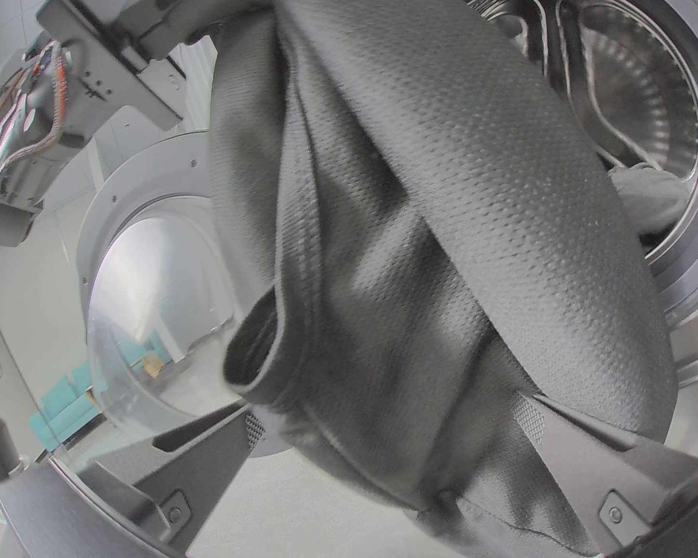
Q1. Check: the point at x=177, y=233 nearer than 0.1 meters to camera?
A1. nope

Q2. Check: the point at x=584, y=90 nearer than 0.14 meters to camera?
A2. nope

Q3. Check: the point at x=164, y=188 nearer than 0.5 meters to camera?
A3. yep

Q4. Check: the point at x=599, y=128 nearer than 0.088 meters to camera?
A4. nope

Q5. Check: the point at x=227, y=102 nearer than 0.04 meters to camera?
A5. nope

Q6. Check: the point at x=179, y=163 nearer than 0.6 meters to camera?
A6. yep

